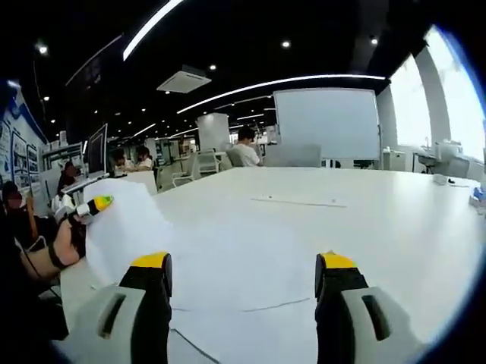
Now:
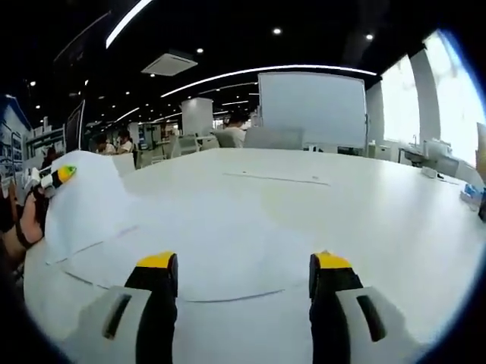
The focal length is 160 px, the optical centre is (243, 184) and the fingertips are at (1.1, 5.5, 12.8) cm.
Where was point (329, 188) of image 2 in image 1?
[347, 207]
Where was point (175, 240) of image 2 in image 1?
[207, 260]
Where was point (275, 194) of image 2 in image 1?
[297, 218]
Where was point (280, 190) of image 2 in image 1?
[302, 213]
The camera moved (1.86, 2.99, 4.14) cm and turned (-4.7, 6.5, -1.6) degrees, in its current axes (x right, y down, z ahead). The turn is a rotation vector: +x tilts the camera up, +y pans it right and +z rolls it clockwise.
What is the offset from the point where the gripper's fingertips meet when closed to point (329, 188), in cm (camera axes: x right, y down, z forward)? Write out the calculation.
Same point in image 1: (347, 207)
Lens distortion: too large to triangulate
Estimated depth ≈ 31.6 cm
Right of the camera ≈ 18.8 cm
Down from the camera ≈ 0.9 cm
From the fingertips = (right, down, depth) − fingertips = (18.8, 0.9, 31.6) − (1.1, 5.5, 12.8) = (17.7, -4.6, 18.8) cm
Between the fingers? no
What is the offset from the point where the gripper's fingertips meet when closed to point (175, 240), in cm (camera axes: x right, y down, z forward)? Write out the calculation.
Same point in image 1: (207, 260)
Lens distortion: too large to triangulate
Estimated depth ≈ 17.6 cm
Right of the camera ≈ -8.3 cm
Down from the camera ≈ 6.9 cm
From the fingertips = (right, down, depth) − fingertips = (-8.3, 6.9, 17.6) − (1.1, 5.5, 12.8) = (-9.4, 1.4, 4.8) cm
Between the fingers? no
